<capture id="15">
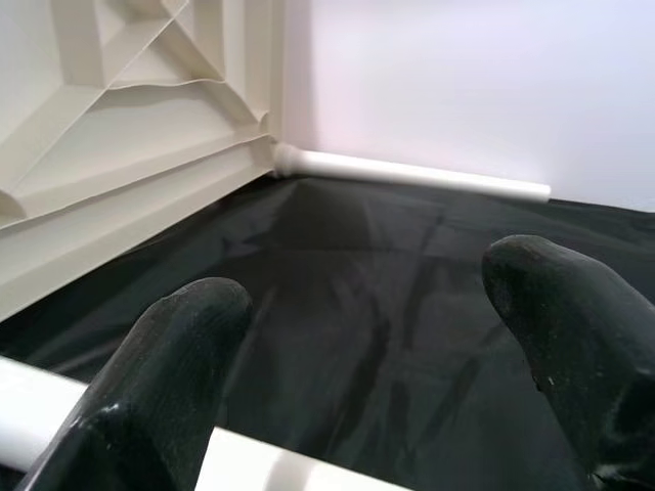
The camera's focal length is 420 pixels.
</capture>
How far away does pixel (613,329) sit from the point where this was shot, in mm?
60
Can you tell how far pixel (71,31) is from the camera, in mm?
249
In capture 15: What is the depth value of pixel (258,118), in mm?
521
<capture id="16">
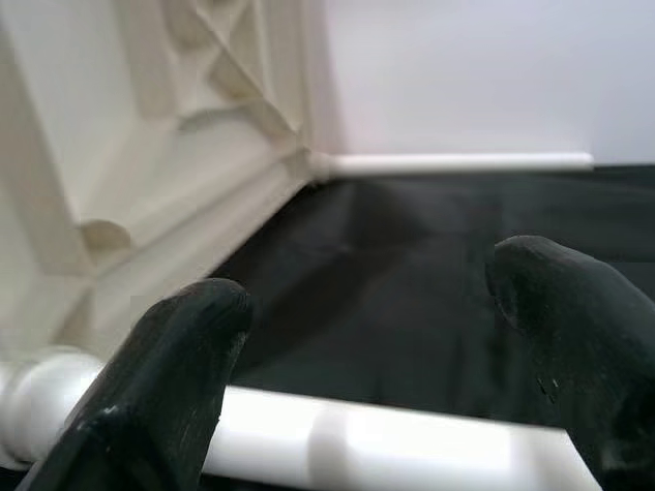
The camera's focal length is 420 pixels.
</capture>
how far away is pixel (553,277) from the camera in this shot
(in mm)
75
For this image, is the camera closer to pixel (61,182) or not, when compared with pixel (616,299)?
no
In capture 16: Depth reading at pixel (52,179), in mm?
198
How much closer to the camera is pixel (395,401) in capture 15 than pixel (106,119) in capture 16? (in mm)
45
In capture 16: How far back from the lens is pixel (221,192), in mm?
358
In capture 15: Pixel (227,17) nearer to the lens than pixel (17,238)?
no
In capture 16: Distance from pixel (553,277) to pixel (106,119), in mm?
241
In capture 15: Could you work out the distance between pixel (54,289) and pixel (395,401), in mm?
228
